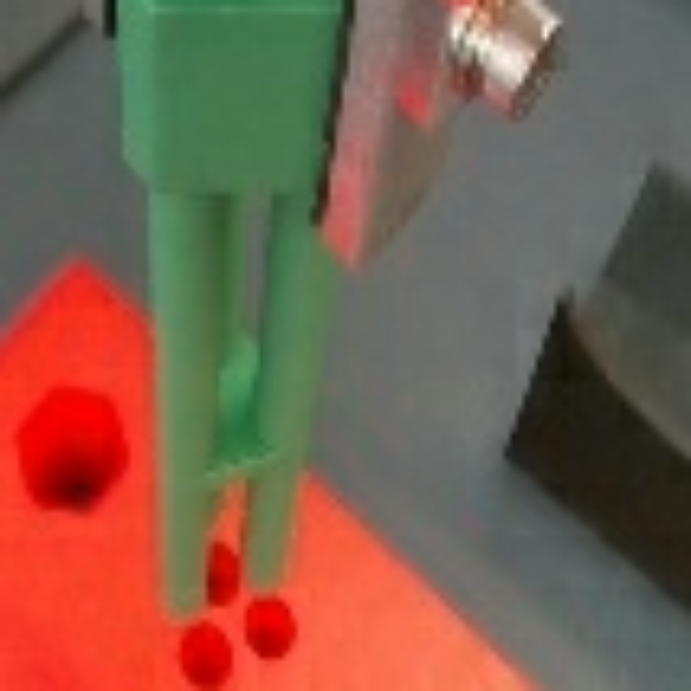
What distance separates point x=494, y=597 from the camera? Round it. 37 cm
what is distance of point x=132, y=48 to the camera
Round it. 13 cm
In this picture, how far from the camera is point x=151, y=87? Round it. 13 cm
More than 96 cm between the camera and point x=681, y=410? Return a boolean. false
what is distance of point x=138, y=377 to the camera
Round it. 33 cm
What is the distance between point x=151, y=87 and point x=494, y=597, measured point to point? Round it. 26 cm
